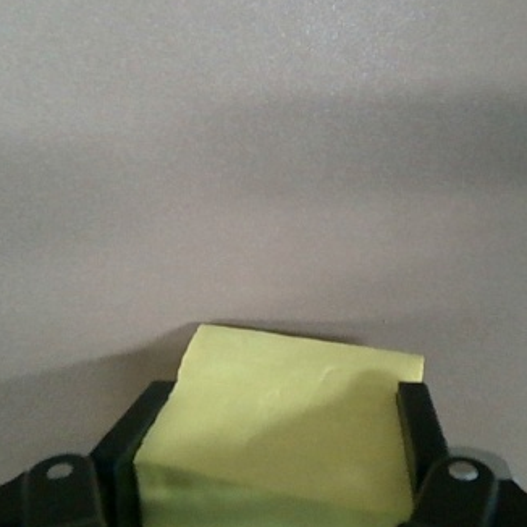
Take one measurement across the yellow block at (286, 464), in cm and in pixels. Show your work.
Real size ≈ 5.3 cm
Opposite edges: (143, 447), (408, 480)
Apparent size = sqrt((408 - 143)^2 + (480 - 447)^2) = 267 px
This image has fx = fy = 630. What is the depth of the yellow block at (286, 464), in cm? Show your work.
Depth = focal length * real size / apparent size = 630 * 5.3 / 267 = 12.5 cm
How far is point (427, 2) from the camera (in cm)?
18.3
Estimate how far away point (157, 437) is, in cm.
12.8
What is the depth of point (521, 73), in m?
0.20
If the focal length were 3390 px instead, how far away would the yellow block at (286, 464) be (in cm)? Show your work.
Depth = focal length * real size / apparent size = 3390 * 5.3 / 267 = 67.3 cm
